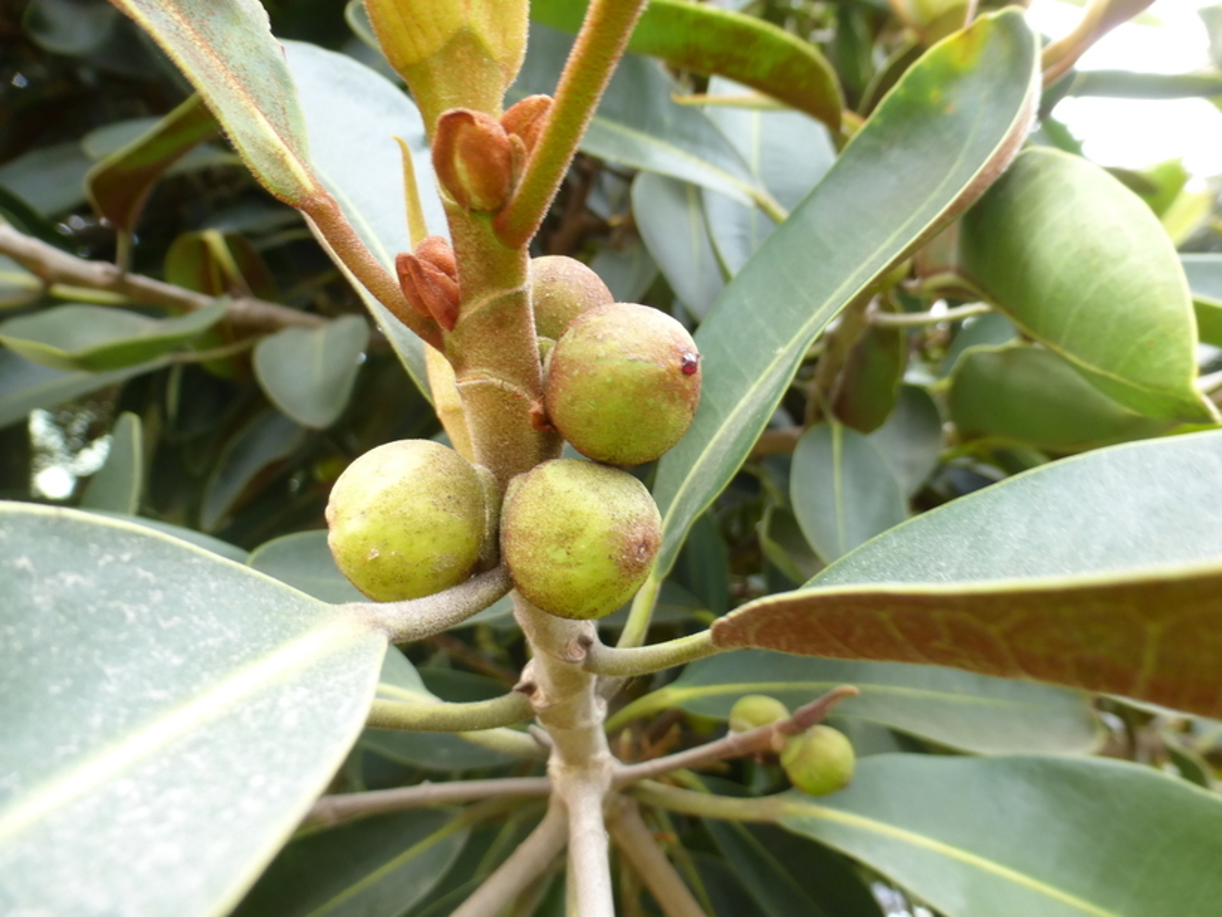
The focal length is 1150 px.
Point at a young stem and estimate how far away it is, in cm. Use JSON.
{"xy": [495, 351], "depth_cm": 13.2}
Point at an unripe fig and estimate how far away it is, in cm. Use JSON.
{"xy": [578, 537], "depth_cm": 12.7}
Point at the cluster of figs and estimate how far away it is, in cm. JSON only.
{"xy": [550, 501], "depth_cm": 12.8}
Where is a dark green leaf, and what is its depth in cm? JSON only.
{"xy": [845, 245], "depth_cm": 19.2}
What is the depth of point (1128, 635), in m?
0.098
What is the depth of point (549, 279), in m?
0.147
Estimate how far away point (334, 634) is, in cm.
12.0
